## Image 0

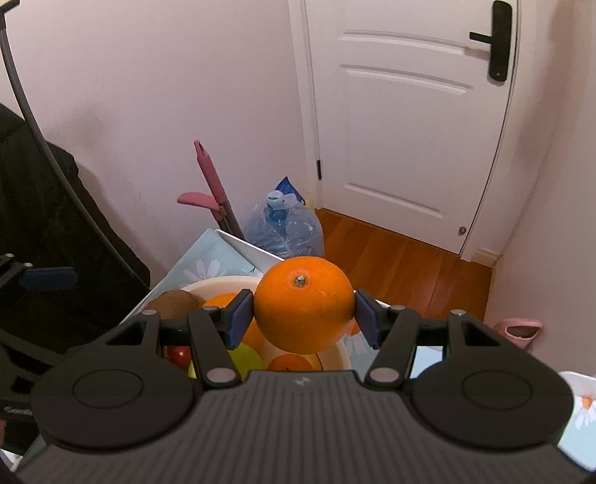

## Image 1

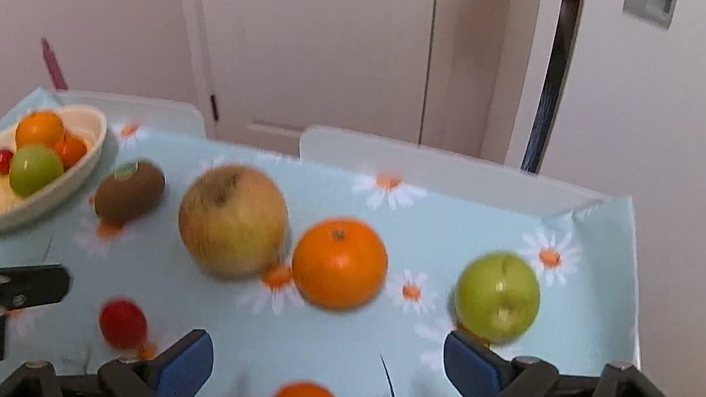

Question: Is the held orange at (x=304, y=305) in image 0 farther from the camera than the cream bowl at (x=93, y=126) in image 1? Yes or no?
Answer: No.

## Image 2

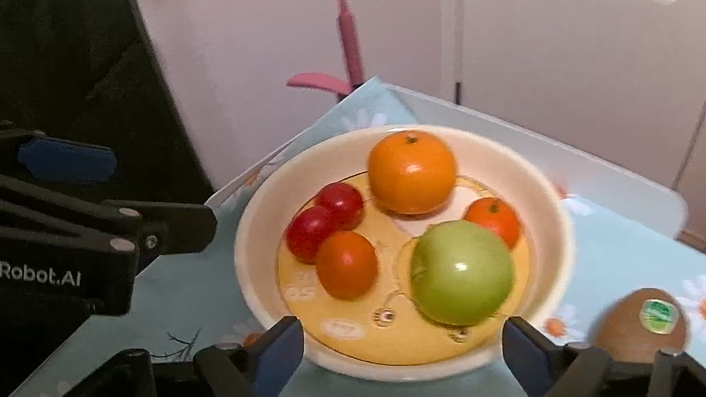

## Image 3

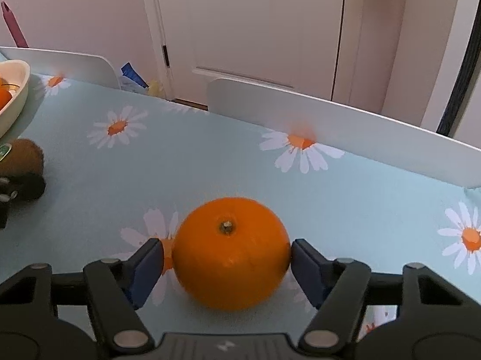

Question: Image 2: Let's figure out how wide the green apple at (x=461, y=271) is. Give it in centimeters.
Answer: 5.3

